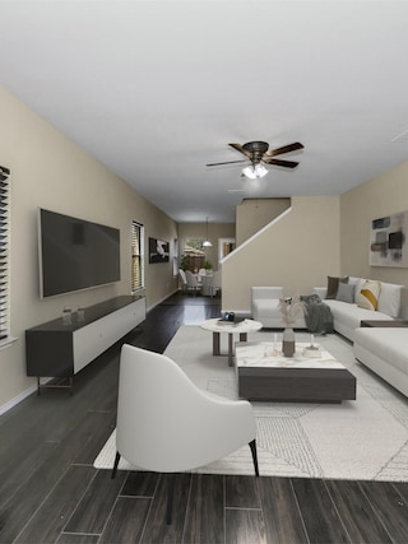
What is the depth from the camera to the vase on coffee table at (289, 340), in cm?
327.5
